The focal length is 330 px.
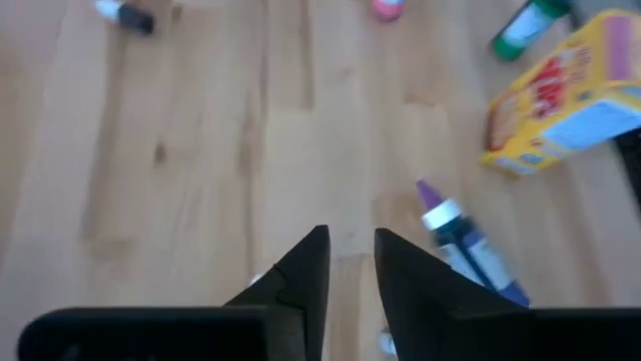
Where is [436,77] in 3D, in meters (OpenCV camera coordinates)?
(0.115, -0.109, 0.331)

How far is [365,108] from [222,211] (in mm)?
158

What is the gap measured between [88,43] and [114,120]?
0.081m

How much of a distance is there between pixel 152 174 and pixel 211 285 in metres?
0.099

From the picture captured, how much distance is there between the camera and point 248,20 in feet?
1.037

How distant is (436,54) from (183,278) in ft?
1.047

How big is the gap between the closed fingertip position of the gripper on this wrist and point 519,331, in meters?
0.071

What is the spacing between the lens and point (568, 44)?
0.798 feet

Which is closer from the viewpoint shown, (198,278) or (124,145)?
(198,278)

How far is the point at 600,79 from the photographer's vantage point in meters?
0.202

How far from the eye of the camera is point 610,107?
0.201m

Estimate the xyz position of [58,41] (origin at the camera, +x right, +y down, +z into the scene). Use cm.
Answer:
(-22.9, -12.3, 27.7)

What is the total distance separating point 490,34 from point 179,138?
34.8 centimetres

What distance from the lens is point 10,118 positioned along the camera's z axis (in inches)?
9.85

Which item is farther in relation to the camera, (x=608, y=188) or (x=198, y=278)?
(x=608, y=188)

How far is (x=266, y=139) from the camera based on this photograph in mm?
279

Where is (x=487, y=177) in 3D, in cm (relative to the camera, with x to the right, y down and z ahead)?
(15.3, -0.6, 30.2)

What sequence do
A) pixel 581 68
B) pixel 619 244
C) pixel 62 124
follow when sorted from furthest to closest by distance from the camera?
pixel 619 244 > pixel 62 124 > pixel 581 68

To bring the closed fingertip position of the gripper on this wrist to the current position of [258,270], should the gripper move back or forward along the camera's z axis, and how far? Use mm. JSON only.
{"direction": "forward", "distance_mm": 135}

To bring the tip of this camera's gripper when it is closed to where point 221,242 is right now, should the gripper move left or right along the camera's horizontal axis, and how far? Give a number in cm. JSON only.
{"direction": "left", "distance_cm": 8.7}

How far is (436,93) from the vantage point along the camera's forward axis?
1.064ft

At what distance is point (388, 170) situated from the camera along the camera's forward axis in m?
0.288

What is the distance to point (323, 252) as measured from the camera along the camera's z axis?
0.085m

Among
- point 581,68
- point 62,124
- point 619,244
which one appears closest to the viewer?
point 581,68

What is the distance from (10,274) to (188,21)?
24.7 centimetres

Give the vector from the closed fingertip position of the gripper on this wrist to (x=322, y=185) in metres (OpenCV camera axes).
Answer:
(-0.011, -0.019, 0.164)

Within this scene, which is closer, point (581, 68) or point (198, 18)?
point (581, 68)
